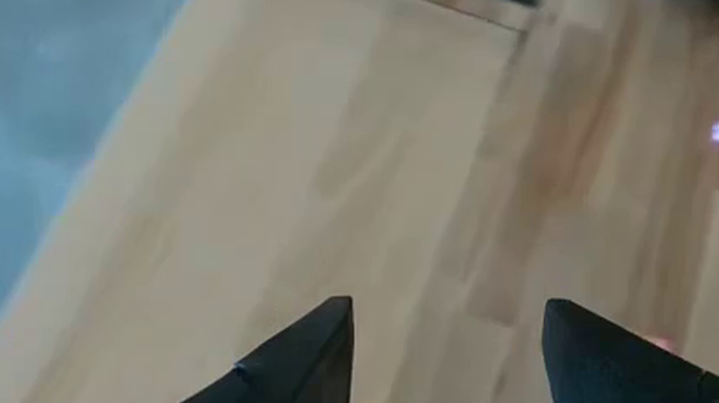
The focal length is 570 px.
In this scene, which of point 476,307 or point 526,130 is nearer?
point 476,307

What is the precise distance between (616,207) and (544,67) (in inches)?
5.56

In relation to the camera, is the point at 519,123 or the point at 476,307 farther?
the point at 519,123

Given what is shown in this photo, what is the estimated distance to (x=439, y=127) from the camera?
32.1cm

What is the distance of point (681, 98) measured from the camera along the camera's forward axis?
0.486 meters

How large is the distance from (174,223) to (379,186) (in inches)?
4.33

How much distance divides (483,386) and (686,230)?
214mm

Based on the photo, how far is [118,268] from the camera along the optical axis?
30.1 centimetres

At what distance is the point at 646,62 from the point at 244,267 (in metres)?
0.410

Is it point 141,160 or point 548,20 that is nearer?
point 141,160

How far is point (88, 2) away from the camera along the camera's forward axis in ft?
5.158

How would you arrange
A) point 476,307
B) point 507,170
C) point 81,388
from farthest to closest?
1. point 507,170
2. point 476,307
3. point 81,388

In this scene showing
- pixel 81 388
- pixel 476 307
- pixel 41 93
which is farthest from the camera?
pixel 41 93

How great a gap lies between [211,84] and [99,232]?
101 mm

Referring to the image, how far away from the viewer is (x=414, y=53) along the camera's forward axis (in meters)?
0.337

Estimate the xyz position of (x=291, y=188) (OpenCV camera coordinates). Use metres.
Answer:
(-0.036, -0.007, 0.311)

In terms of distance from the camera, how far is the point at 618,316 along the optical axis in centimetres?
42.4

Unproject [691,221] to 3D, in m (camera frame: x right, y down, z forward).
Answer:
(0.275, 0.016, 0.447)

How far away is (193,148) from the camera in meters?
0.322

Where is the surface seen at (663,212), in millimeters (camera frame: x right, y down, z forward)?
(253, 9, 451)

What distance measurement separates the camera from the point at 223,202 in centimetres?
31.1

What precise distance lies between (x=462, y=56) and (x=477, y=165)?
0.151 metres

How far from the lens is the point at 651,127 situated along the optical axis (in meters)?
0.478
